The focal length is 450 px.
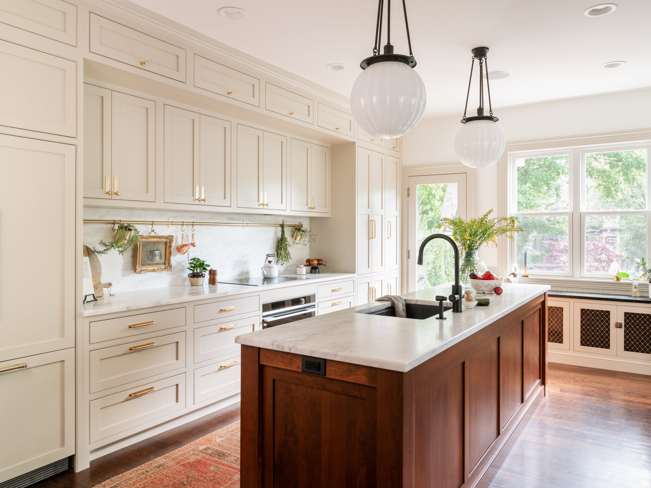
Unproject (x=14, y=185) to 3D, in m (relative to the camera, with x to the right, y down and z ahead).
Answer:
(-1.54, -0.29, 2.22)

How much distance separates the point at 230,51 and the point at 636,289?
440cm

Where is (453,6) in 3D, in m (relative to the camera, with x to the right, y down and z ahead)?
(0.80, -1.49, 2.81)

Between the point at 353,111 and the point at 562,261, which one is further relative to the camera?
the point at 562,261

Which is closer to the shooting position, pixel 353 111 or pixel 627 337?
pixel 353 111

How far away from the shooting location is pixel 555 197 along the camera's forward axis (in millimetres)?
5015

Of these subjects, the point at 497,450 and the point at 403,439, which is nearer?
the point at 403,439

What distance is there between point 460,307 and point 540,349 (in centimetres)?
167

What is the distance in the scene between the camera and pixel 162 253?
3547 mm

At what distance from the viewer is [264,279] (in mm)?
4207

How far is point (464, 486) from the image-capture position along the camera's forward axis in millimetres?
2039

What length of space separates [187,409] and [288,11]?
2753 mm

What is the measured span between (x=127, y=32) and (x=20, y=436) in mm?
2361

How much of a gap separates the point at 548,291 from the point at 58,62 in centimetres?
467

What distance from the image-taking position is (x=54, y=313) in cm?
238

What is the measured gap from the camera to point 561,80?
424cm

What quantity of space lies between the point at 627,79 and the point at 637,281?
6.48 feet

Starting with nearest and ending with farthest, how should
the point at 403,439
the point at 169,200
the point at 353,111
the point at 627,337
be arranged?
1. the point at 403,439
2. the point at 353,111
3. the point at 169,200
4. the point at 627,337

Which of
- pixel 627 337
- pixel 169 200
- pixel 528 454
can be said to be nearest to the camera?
pixel 528 454

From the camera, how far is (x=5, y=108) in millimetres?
2182

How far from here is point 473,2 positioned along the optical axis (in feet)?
9.09

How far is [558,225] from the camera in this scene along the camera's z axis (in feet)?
16.4

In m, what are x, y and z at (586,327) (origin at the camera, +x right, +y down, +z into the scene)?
(2.63, 0.84, 4.52)
